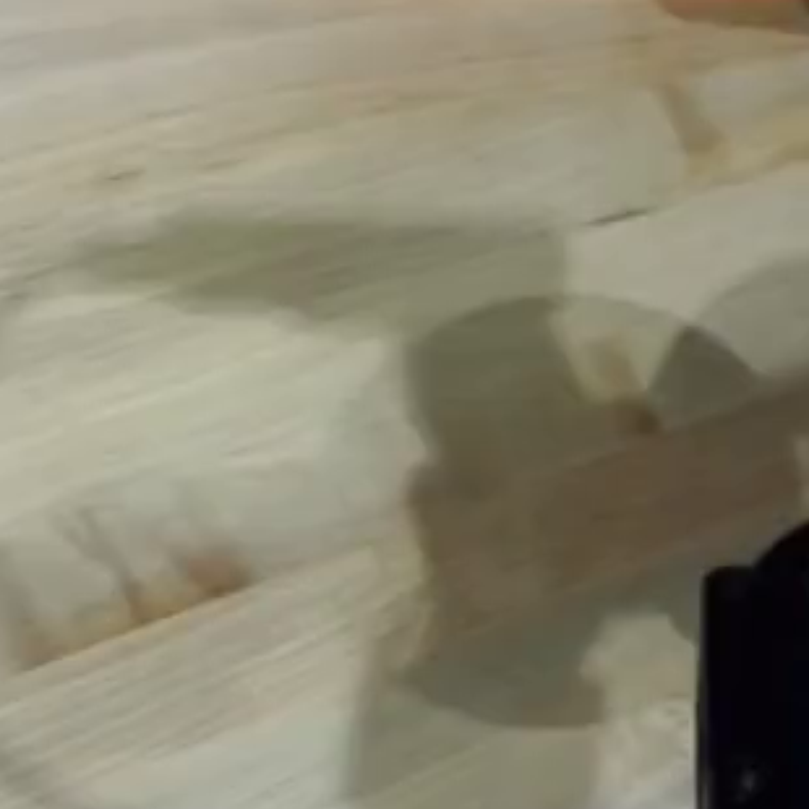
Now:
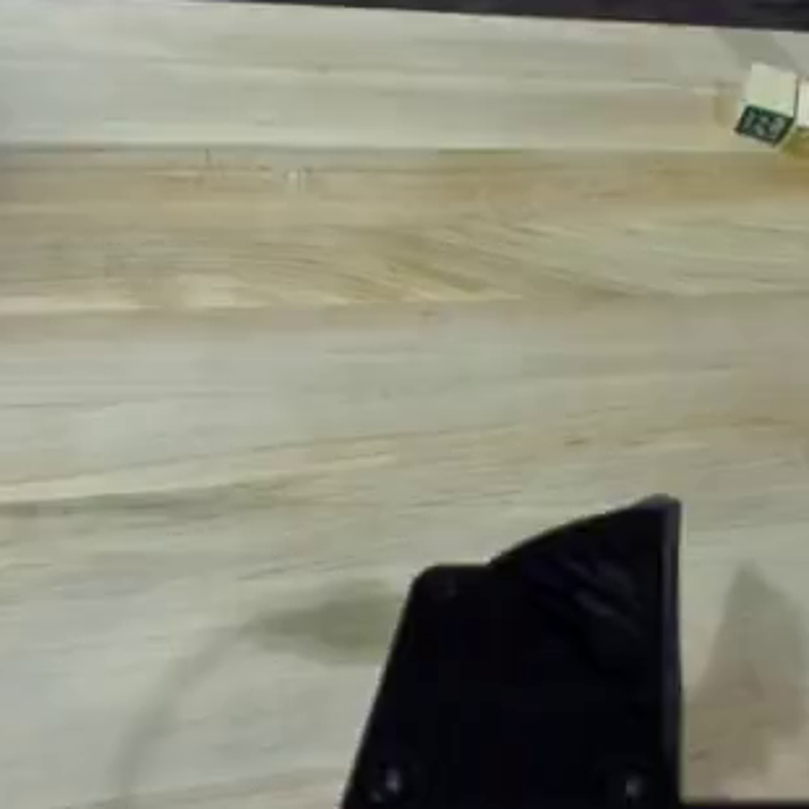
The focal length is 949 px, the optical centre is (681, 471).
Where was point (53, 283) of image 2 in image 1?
out of view
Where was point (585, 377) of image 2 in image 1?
[107, 61]
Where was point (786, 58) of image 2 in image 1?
out of view
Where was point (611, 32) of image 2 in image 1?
out of view
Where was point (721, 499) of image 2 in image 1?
[381, 233]
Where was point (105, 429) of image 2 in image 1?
out of view
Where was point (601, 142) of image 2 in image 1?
out of view
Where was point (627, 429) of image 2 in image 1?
[203, 142]
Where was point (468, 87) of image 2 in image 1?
out of view
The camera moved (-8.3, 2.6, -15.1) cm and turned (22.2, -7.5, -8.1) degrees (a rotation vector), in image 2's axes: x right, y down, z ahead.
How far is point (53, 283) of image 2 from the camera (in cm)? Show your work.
Same point in image 1: out of view, so can't triangulate
Depth by eye ≈ 46.7 cm
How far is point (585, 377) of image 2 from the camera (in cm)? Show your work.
Same point in image 1: (107, 61)
Lens distortion: small
Corrected for the turn = (107, 61) rotated by (-22.2, 7.5, 8.1) degrees = (337, 407)
Shift in x = 337 - 585 = -248 px
Pixels from centre = 337 - 681 = -344 px
Depth = (focal length * move right - pixels from centre * move ahead) / shift = (949 * (-8.3) - (-344) * (-15.1)) / (-248) = (-7876.7 - 5194.4) / (-248) = -13071.1 / (-248) = 52.7 cm
